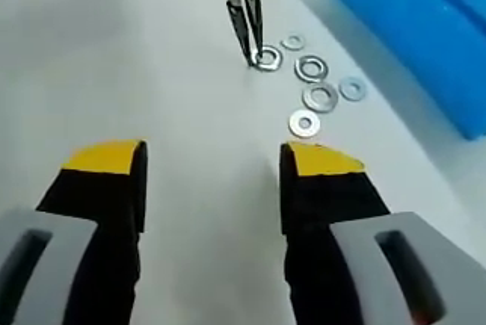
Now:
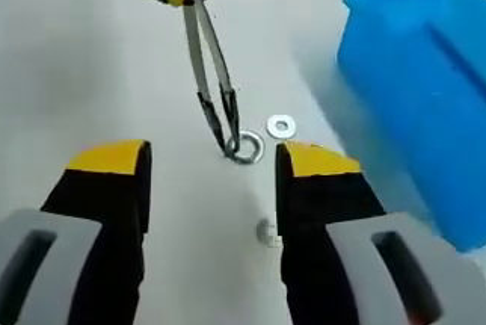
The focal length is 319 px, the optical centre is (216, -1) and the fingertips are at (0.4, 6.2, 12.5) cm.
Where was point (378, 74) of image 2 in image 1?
out of view
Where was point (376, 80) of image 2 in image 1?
[371, 1]
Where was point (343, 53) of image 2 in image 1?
out of view
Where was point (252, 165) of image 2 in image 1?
[274, 73]
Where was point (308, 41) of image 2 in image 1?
out of view
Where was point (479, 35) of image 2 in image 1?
out of view
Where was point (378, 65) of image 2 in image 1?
out of view
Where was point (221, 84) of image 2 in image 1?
out of view
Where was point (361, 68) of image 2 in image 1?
out of view
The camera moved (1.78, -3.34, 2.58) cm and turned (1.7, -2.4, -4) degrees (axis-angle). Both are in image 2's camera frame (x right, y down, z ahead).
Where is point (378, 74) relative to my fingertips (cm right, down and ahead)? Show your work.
Match in image 1: out of view, so can't triangulate
Depth by eye ≈ 15.5 cm
Right of the camera ≈ 8.9 cm
Down from the camera ≈ 4.1 cm
Offset = (right, down, depth) - fingertips = (8.9, 4.1, 15.5) - (0.4, 6.2, 12.5) = (8.5, -2.1, 3.0) cm
Between the fingers? no
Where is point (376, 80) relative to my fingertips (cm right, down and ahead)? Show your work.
Match in image 1: (371, 1)
Lens distortion: too large to triangulate
Depth by eye ≈ 15.7 cm
Right of the camera ≈ 8.9 cm
Down from the camera ≈ 4.5 cm
Offset = (right, down, depth) - fingertips = (8.9, 4.5, 15.7) - (0.4, 6.2, 12.5) = (8.5, -1.7, 3.2) cm
Between the fingers? no
